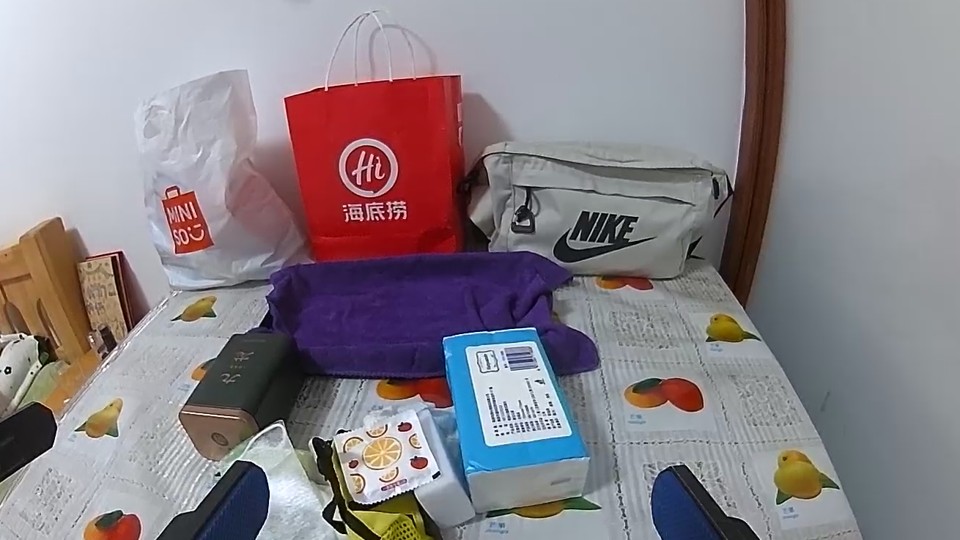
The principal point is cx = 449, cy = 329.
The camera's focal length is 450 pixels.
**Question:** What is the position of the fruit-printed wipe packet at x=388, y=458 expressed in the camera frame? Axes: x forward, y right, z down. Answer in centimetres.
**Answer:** [30.7, -5.1, 8.6]

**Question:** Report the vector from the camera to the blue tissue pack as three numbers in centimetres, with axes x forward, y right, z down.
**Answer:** [31.0, 4.3, 7.9]

